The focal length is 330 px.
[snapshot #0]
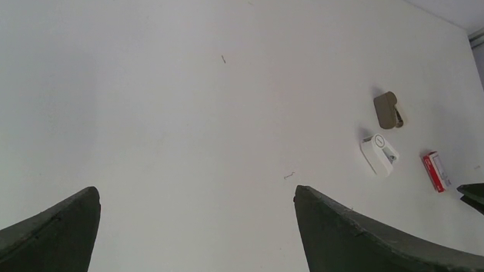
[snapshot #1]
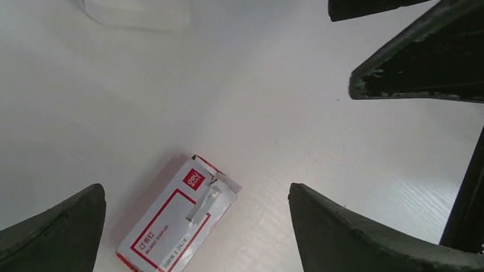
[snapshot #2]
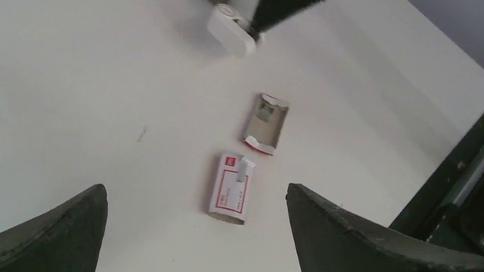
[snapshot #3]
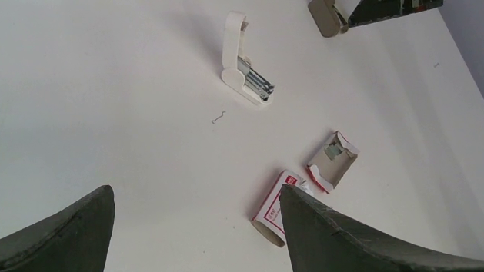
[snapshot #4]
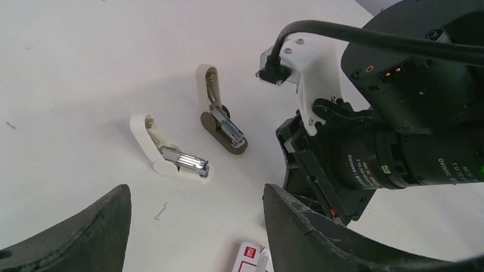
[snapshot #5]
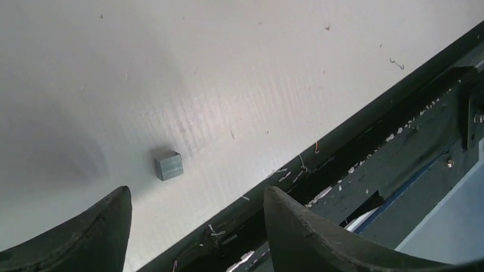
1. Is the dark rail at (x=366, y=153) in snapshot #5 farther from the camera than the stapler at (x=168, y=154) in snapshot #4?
No
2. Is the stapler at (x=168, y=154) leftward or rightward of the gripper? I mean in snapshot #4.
Left
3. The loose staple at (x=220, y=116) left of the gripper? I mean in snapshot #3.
No
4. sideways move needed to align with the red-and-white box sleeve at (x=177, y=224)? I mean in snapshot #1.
Left: 0.5 in
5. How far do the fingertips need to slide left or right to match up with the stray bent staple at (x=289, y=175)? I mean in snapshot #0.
Right: 4.9 in
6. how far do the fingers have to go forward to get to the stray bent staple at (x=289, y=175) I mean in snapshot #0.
About 7.4 in
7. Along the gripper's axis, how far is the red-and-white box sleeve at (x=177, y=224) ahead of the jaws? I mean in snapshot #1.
About 0.3 in
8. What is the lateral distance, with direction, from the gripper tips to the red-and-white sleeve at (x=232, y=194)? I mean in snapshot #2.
Right: 1.3 in
